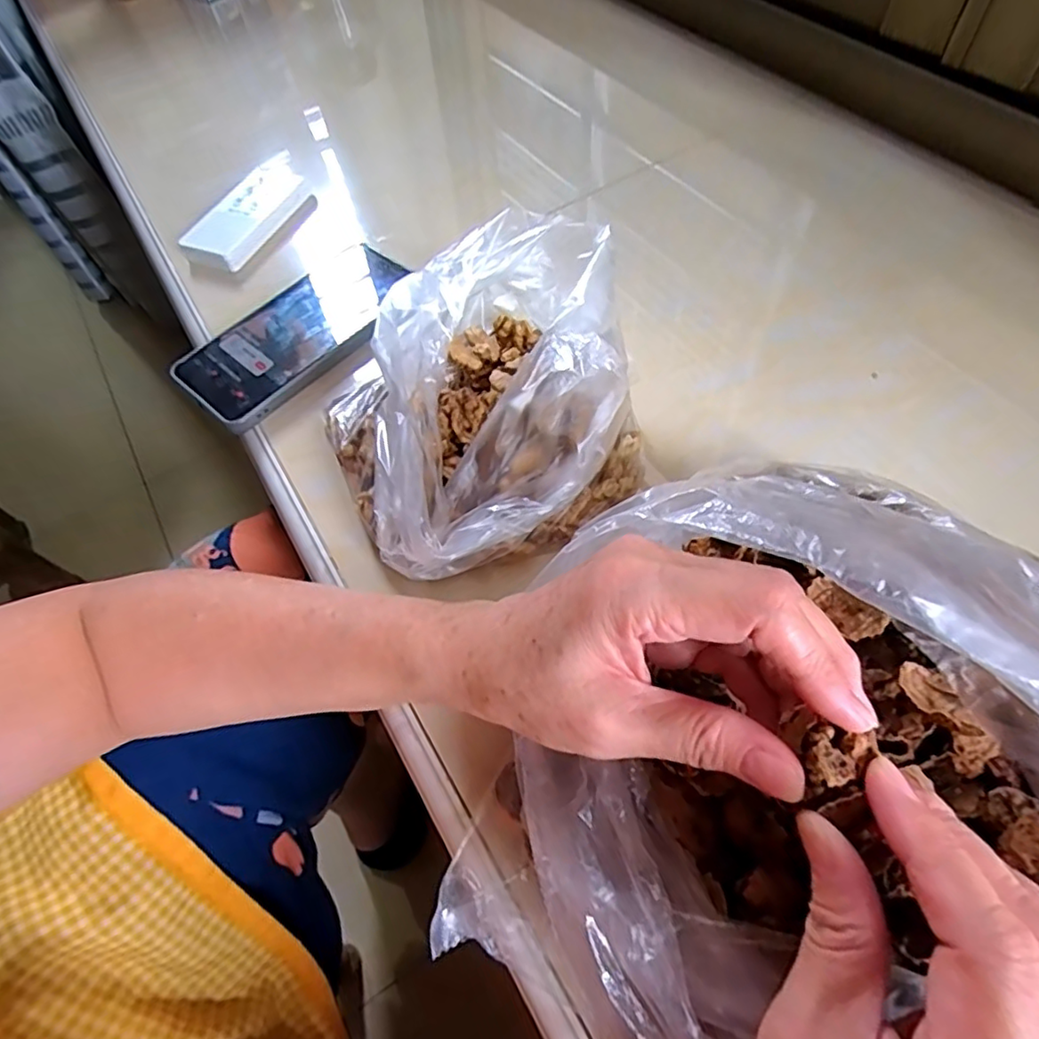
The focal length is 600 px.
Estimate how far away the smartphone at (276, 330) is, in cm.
39.1
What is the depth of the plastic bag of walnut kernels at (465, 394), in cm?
30.4
